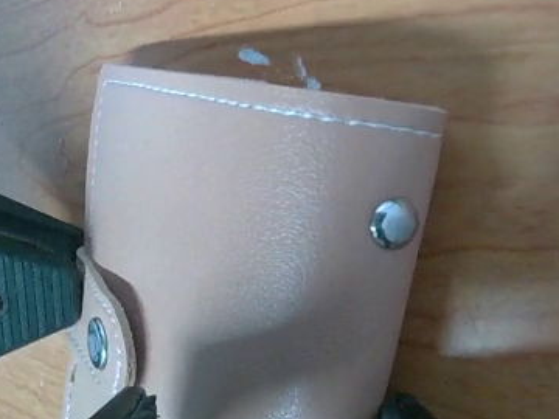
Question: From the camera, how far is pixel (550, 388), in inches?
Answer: 3.2

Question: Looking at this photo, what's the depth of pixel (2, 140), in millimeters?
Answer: 172

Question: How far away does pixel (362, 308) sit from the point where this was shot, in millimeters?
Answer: 87

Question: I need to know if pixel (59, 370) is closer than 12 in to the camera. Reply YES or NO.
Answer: YES

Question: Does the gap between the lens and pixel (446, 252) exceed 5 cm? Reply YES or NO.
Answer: YES

